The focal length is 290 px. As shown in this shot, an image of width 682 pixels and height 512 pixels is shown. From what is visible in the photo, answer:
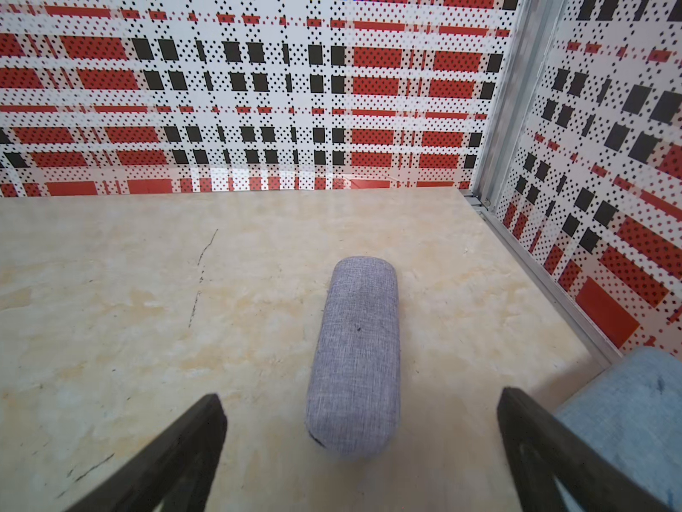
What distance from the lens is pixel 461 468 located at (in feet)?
0.589

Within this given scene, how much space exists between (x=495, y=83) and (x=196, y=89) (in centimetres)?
43.9

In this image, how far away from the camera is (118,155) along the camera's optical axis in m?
0.461

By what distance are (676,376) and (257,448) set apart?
0.296 meters

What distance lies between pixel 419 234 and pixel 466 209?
4.38 inches

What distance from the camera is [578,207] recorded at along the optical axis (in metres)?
0.329

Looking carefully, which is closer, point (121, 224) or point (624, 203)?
point (624, 203)

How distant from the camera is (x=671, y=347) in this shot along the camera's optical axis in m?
0.245

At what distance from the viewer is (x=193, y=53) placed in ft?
1.278

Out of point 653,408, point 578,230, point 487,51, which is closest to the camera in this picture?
point 653,408

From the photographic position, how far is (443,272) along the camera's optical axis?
0.320 meters

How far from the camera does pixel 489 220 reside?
44.8 centimetres

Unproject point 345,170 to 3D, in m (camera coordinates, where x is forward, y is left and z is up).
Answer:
(0.489, -0.009, 0.136)

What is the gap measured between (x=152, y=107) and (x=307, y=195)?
245 millimetres

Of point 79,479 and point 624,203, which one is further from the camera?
point 624,203

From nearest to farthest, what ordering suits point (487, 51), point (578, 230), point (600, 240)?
point (600, 240), point (578, 230), point (487, 51)

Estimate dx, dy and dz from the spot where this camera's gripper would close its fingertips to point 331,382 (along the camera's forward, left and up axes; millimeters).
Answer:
(90, 12, -26)

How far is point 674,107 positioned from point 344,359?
350 mm

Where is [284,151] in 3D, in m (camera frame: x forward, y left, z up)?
(0.474, 0.090, 0.159)

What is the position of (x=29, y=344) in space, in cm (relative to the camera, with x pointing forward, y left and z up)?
(25.6, 25.6, -6.8)

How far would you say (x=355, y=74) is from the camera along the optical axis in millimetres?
411

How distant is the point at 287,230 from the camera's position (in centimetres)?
38.8

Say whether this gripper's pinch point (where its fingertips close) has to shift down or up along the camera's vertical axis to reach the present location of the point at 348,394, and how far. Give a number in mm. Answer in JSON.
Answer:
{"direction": "down", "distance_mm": 31}

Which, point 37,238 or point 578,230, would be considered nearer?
point 578,230

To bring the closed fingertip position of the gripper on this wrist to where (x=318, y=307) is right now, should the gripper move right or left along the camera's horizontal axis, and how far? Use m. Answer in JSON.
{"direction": "left", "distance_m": 0.028}

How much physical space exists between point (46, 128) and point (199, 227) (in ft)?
0.877

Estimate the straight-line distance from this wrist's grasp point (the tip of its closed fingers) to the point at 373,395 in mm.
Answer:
90
